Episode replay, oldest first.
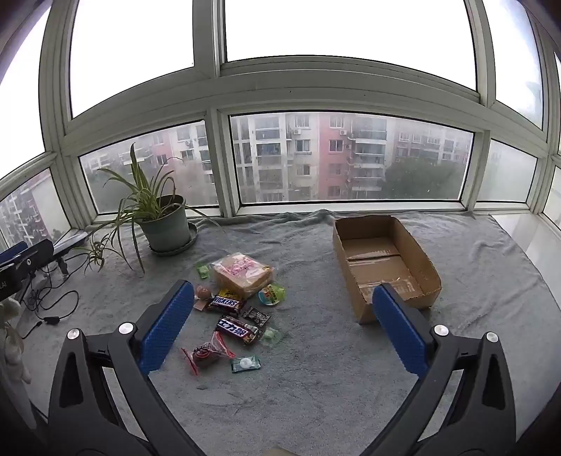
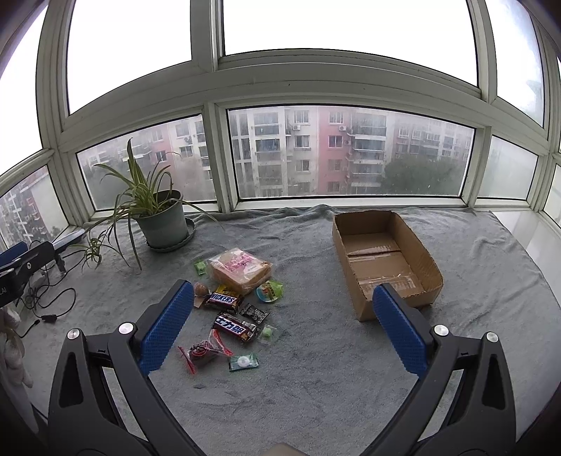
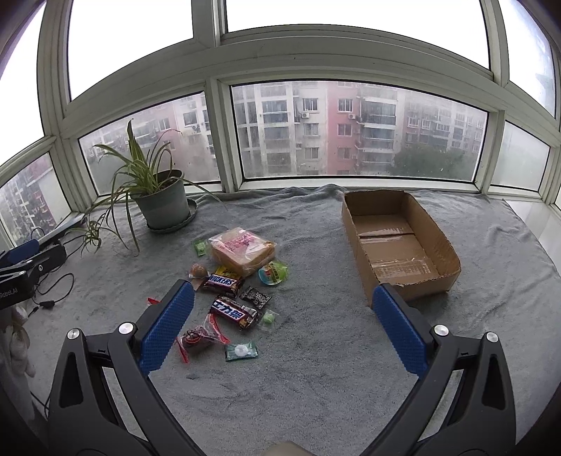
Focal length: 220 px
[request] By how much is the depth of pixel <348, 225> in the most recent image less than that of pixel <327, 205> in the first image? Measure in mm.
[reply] 248
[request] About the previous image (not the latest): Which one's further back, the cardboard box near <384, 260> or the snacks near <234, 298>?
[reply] cardboard box
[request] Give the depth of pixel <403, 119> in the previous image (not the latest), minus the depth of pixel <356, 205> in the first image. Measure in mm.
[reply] -137
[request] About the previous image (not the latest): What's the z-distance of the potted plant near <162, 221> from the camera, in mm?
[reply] 452
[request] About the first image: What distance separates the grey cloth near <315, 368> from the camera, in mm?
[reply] 264
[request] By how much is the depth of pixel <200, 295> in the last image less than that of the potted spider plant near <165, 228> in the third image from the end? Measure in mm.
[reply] 133
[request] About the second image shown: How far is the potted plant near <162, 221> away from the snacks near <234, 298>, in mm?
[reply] 257
